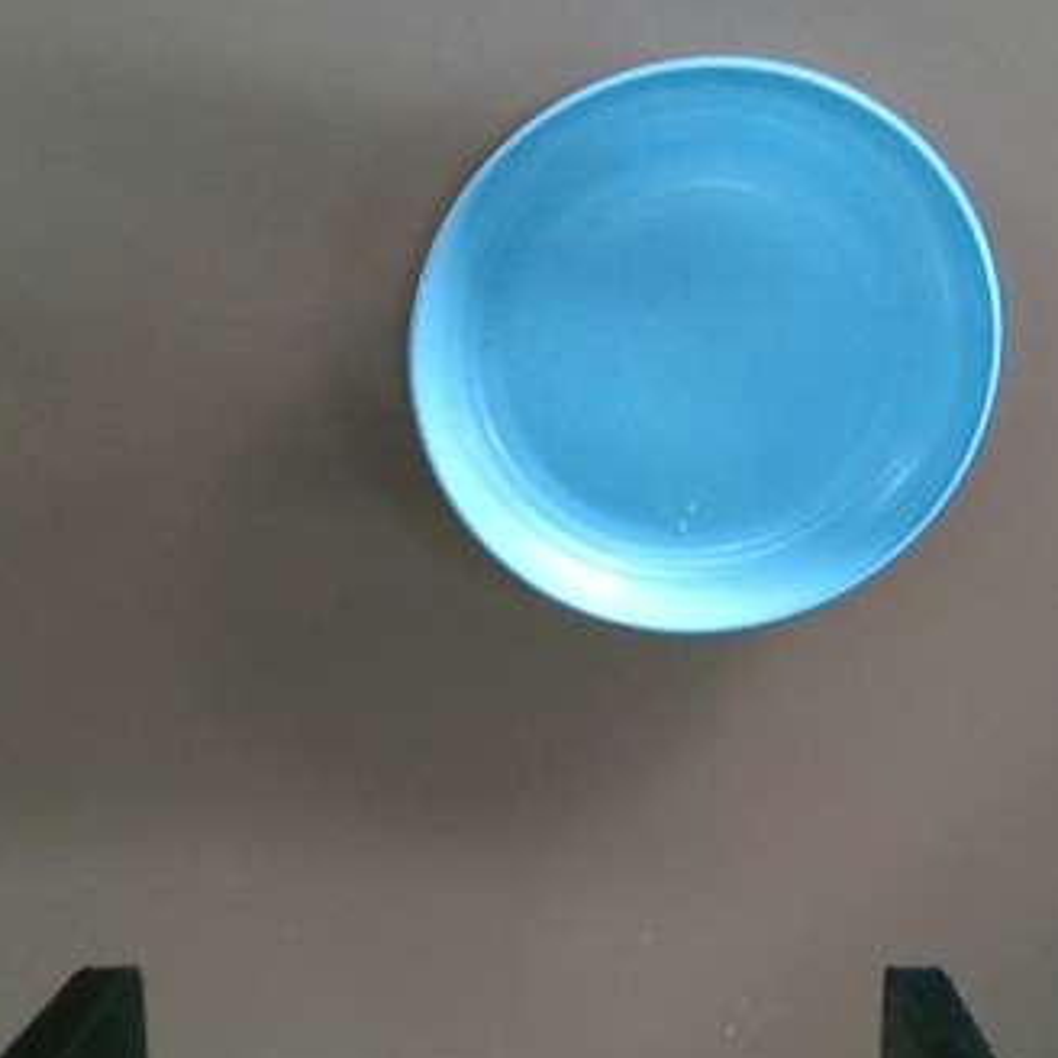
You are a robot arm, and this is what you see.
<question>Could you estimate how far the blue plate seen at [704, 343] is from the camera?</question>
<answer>Estimated at 43.8 centimeters.</answer>
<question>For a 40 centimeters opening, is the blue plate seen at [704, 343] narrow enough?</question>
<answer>yes</answer>
